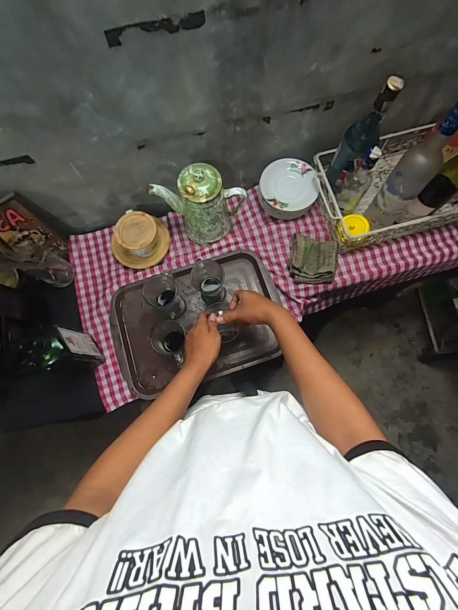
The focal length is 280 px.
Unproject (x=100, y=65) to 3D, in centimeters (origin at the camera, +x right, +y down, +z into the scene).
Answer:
(-20.2, -37.8, 43.7)

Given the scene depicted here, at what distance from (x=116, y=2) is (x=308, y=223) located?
0.559 meters

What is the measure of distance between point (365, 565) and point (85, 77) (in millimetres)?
682

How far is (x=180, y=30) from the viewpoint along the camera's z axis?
41.8 cm

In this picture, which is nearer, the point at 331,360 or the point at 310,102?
the point at 310,102

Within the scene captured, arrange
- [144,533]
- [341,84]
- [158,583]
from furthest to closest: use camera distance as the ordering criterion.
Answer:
1. [341,84]
2. [144,533]
3. [158,583]

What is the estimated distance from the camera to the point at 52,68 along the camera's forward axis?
42.5 cm

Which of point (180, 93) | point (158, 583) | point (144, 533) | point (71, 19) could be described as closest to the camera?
point (158, 583)

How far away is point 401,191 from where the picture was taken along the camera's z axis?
59.1cm

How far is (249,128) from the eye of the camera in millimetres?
627

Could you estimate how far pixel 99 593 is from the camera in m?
0.164

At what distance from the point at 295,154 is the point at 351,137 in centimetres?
15.9

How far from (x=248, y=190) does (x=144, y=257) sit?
36.0 cm

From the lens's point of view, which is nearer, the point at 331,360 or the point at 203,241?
the point at 203,241

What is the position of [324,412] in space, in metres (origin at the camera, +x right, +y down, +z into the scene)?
(0.133, 0.151, 0.387)

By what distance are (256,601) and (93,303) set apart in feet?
2.427

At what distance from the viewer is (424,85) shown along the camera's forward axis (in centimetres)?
63.8

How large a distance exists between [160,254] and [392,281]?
658 millimetres

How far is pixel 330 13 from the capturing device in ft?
1.469

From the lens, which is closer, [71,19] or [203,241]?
[71,19]

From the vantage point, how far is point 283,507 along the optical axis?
0.222 m

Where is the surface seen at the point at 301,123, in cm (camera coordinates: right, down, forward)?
(16.8, -42.5, 64.6)

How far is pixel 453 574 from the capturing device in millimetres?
191
